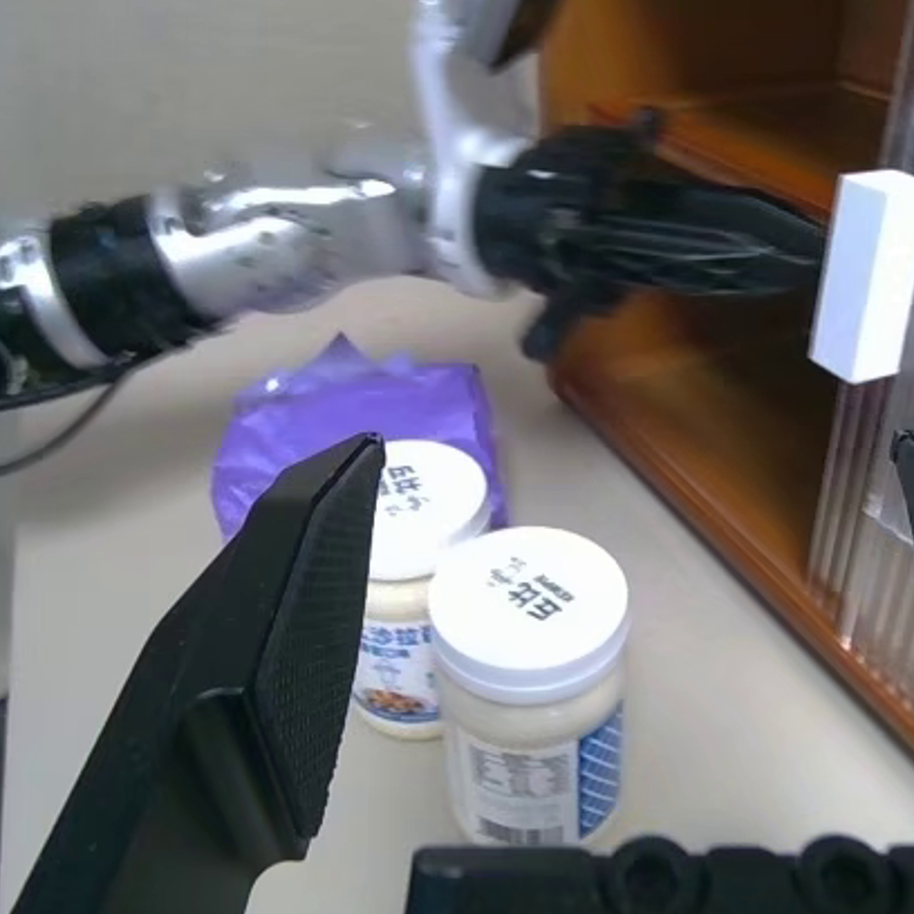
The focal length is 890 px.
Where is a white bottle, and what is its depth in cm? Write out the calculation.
Location: (527, 601)
Opposite edges: (440, 685), (621, 685)
Apparent size = 621 - 440 = 181 px
True size ≈ 4.8 cm
Distance from the camera = focal length × true size / apparent size = 890 × 4.8 / 181 = 23.6 cm
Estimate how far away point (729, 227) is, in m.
0.271
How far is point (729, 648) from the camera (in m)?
0.347
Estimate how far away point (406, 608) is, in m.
0.267
